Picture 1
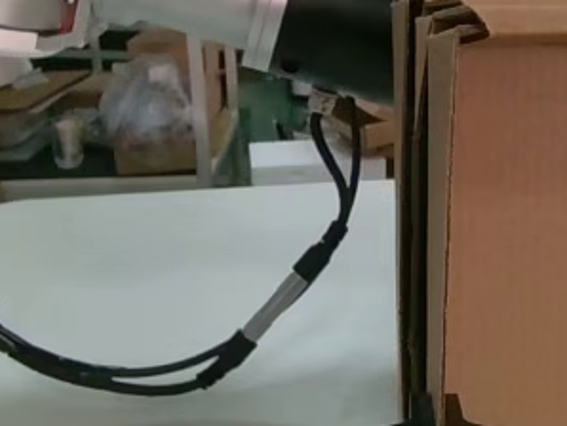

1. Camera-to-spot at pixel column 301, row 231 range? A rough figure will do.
691 mm
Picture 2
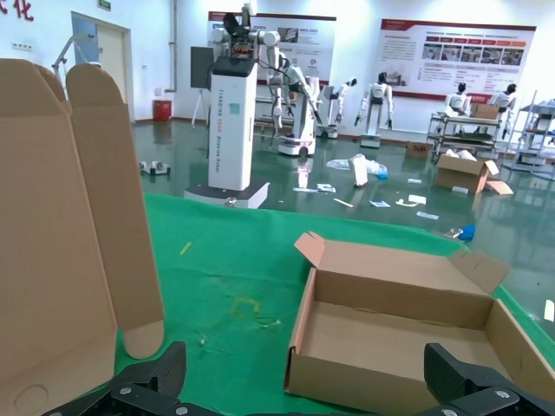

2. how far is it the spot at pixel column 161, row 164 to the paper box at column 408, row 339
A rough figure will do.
3687 mm
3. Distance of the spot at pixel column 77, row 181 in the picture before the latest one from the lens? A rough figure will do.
1863 mm
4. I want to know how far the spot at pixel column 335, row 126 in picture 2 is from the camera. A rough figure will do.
6272 mm
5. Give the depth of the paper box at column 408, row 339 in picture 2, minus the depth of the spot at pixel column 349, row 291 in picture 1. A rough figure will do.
-145 mm
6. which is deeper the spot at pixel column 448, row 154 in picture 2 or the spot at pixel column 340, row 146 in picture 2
the spot at pixel column 340, row 146 in picture 2
